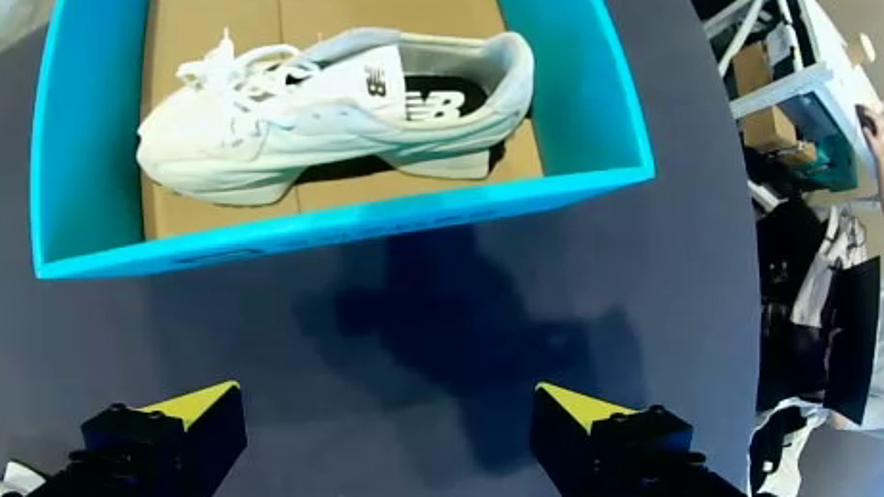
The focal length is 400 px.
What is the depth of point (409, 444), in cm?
31.9
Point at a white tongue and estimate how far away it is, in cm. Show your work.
Position in the image: (369, 77)
Opposite edges: (331, 94), (403, 80)
Apparent span = √((403 - 331)² + (94 - 80)²) = 73 px
Actual span ≈ 4.3 cm
Depth = focal length × actual span / apparent span = 400 × 4.3 / 73 = 23.6 cm
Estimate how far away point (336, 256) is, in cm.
32.3
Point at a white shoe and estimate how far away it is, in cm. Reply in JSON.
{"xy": [424, 102], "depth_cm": 28.2}
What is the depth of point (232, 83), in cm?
23.1
